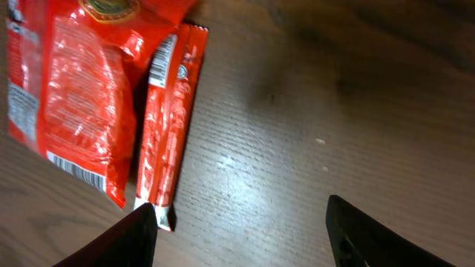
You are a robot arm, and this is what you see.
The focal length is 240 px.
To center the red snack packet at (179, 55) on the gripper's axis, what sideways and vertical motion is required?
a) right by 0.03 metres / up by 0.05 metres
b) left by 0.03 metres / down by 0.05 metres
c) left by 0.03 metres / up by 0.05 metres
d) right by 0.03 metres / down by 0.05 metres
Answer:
c
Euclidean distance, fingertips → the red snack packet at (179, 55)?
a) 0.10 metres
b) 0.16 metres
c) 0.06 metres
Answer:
a
